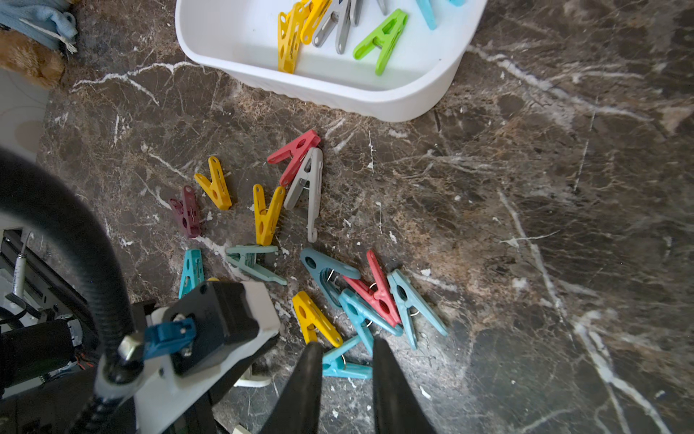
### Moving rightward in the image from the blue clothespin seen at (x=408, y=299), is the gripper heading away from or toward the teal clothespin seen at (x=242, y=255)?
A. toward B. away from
B. away from

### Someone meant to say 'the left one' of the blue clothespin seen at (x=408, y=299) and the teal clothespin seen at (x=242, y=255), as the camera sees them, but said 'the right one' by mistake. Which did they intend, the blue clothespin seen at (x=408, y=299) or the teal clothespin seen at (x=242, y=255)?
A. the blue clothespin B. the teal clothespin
B. the teal clothespin

